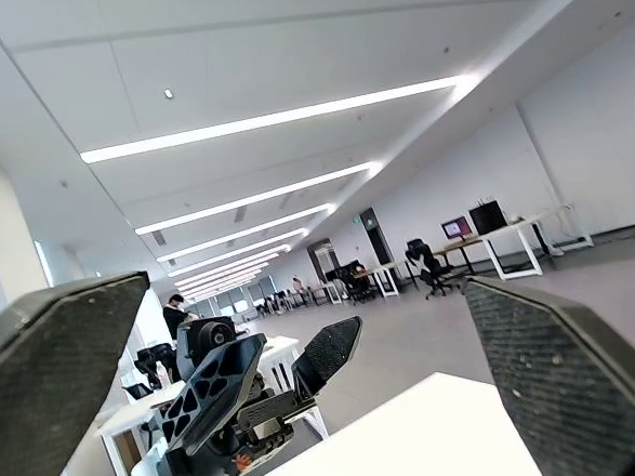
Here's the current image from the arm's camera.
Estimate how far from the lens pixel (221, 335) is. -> approximately 215 mm
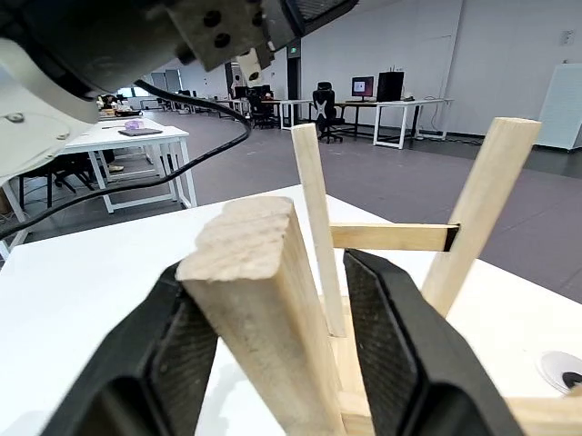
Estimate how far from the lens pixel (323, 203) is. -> approximately 189 mm
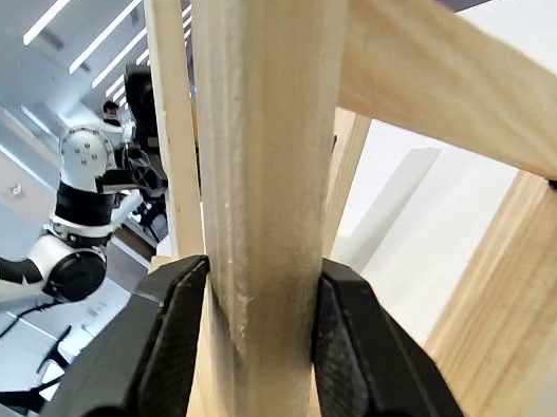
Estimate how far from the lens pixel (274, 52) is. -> approximately 65 mm
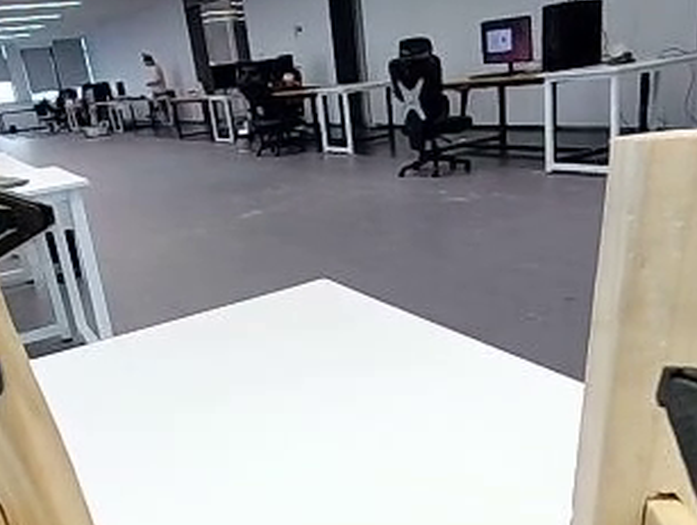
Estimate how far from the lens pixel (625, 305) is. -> approximately 131 mm
